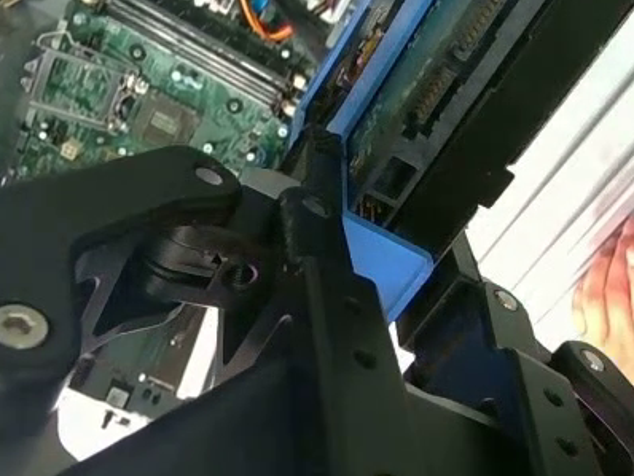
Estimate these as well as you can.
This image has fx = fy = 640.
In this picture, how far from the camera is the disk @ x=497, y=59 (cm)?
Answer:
I'd estimate 11.1 cm.
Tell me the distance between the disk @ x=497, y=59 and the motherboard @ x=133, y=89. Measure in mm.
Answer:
Just about 380 mm.
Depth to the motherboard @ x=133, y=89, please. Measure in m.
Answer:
The camera is 0.447 m from the motherboard @ x=133, y=89.
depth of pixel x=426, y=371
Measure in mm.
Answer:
The camera is 124 mm from pixel x=426, y=371.
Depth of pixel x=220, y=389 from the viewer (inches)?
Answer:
Close to 3.0 in.
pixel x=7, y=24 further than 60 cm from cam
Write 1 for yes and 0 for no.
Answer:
0
